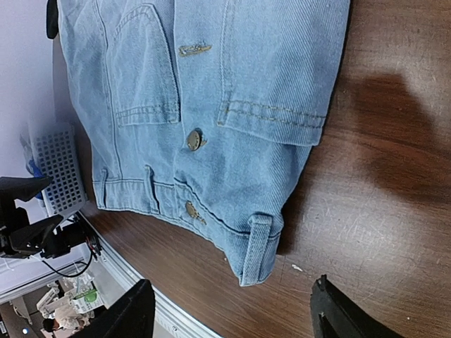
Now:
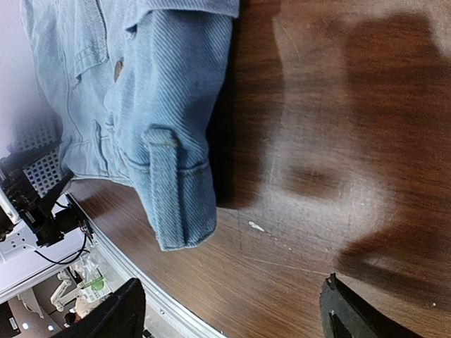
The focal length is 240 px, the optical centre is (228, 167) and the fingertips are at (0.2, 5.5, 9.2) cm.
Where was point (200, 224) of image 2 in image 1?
[268, 268]
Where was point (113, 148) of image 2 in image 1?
[177, 199]
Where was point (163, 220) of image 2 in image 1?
[249, 267]
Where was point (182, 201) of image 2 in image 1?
[264, 256]
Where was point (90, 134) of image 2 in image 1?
[142, 177]
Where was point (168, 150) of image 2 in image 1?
[265, 227]
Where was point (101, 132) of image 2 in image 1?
[155, 178]
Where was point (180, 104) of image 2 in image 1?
[281, 203]
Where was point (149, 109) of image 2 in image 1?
[259, 202]
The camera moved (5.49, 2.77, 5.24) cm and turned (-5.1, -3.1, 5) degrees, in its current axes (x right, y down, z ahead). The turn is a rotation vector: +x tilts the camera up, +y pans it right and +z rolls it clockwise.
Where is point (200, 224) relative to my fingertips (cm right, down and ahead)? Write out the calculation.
Match in image 1: (268, 268)
Lens distortion: small
Without the rotation = (268, 268) rotated by (5.1, 3.1, -5) degrees = (288, 240)
Parallax in x = 288 - 200 = 88 px
Pixels from centre = 288 - 228 = 60 px
Depth = (focal length * move right - pixels from centre * move ahead) / parallax = (240 * 5.49 - 60 * 5.24) / 88 = (1317.6 - 314.4) / 88 = 1003.2 / 88 = 11.4 cm
Right of the camera = (x - centre x) * depth / focal length = (200 - 228) * 11.4 / 240 = -1.3 cm
Down from the camera = (y - centre y) * depth / focal length = (224 - 167) * 11.4 / 240 = 2.7 cm
Offset = (right, down, depth) - fingertips = (-1.3, 2.7, 11.4) - (0.2, 5.5, 9.2) = (-1.5, -2.8, 2.2) cm
If I closed now, would that point be between the fingertips? no
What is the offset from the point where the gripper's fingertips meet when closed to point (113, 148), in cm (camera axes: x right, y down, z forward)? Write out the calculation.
Match in image 1: (177, 199)
Lens distortion: too large to triangulate
Depth by eye ≈ 18.0 cm
Right of the camera ≈ -9.5 cm
Down from the camera ≈ -1.6 cm
Offset = (right, down, depth) - fingertips = (-9.5, -1.6, 18.0) - (0.2, 5.5, 9.2) = (-9.7, -7.1, 8.8) cm
If I closed now, would that point be between the fingertips? no
